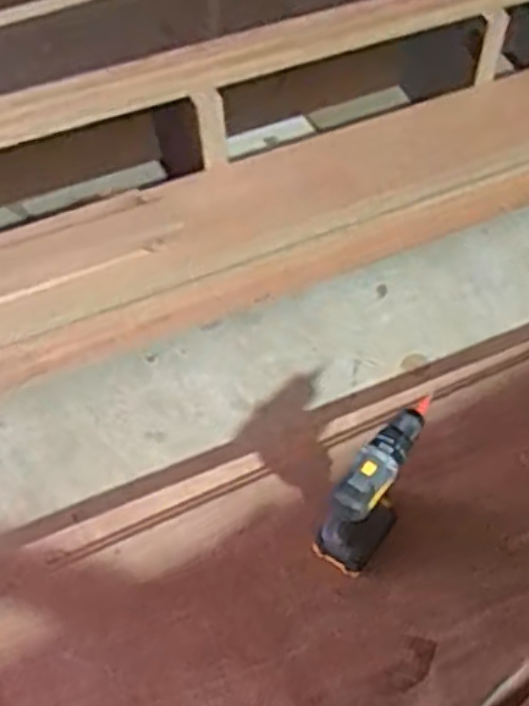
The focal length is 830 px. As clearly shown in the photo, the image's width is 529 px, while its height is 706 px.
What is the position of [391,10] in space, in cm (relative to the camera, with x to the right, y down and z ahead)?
(19.8, -51.0, 133.4)

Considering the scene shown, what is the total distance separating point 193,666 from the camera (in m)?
1.061

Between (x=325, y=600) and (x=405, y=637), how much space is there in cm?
12.1

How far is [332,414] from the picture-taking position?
1368mm

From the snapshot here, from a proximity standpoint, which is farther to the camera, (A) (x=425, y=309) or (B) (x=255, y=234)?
(A) (x=425, y=309)

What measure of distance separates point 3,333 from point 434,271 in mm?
783

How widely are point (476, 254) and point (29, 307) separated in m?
0.834

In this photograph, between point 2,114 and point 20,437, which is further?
point 20,437

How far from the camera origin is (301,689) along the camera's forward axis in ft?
3.372

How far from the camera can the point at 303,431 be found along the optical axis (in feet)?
4.409

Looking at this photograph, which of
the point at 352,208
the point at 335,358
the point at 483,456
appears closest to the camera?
the point at 483,456

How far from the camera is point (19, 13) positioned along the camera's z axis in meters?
1.278

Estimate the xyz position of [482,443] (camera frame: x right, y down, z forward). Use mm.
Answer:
(329, 135, 1217)

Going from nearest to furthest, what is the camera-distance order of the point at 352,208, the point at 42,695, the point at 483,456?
the point at 42,695, the point at 483,456, the point at 352,208

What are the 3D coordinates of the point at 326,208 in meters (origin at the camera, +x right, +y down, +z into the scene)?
(0.103, -0.225, 1.364)

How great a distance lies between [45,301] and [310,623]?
0.584 meters

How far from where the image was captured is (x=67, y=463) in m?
1.370

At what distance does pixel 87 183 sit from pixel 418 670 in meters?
1.116

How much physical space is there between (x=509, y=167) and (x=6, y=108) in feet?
2.623

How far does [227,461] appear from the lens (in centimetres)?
128.1

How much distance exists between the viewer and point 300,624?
107.4cm

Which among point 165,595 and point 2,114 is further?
point 2,114

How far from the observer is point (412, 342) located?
1505mm
